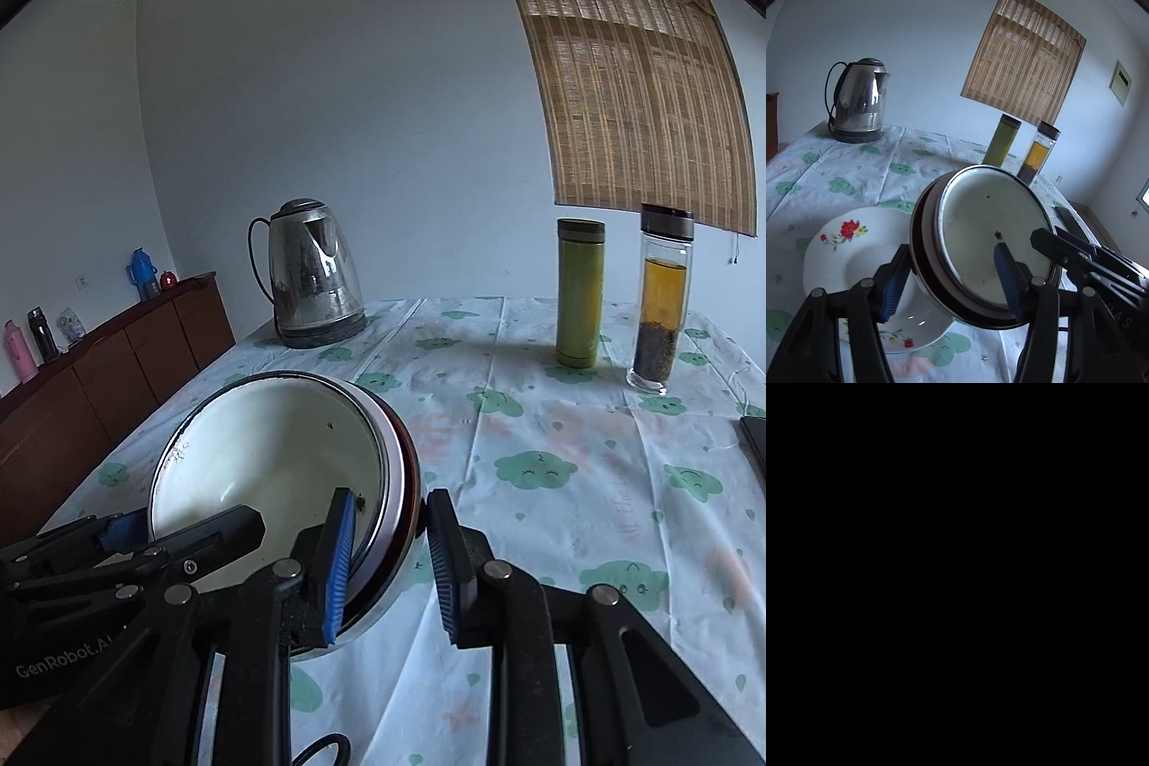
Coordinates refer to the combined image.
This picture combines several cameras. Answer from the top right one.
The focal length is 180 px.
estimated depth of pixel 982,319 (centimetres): 7.8
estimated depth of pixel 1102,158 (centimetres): 225.6
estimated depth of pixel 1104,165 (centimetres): 234.7
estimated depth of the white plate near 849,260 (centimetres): 17.2
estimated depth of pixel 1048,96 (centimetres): 168.0
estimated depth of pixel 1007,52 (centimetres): 137.2
